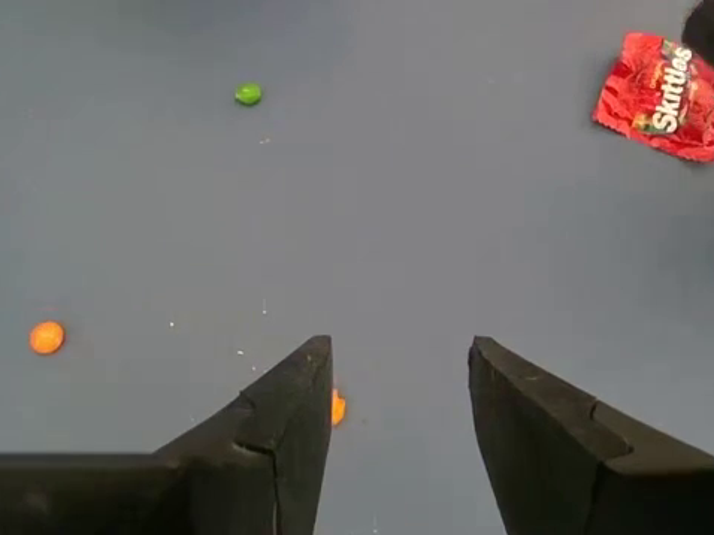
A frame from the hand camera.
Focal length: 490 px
[request] Does the red candy at 663,97 appear somewhere other than right of the photo's centre?
[1] yes
[2] no
[reply] 2
[request] Printed on a clear overhead transparency and flipped over, which side of the orange candy at 47,338 would the red candy at 663,97 show up on, left or right?
[1] right
[2] left
[reply] 2
